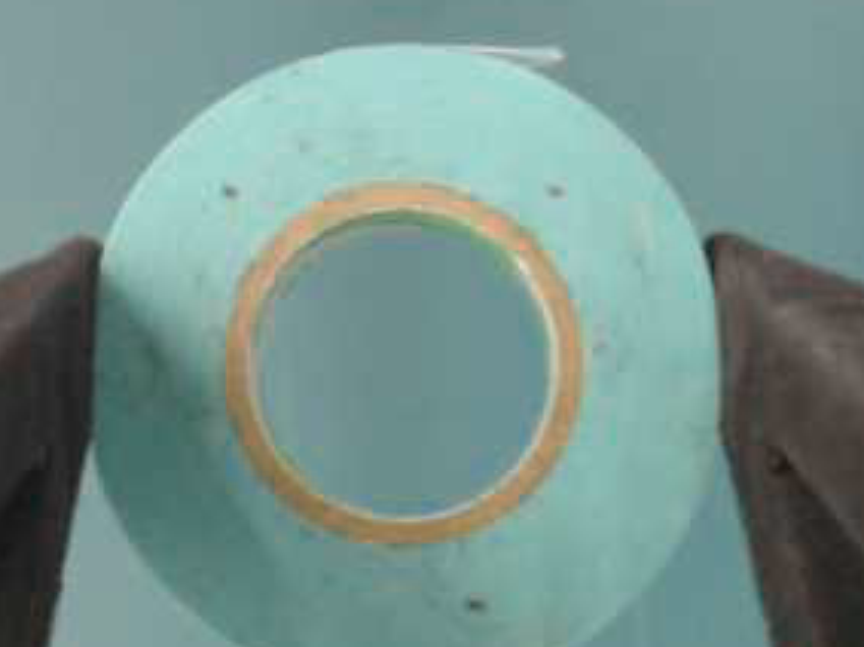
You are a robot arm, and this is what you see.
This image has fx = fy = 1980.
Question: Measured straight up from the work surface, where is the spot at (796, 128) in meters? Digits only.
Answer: 0.000

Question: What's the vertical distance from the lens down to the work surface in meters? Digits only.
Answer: 0.280

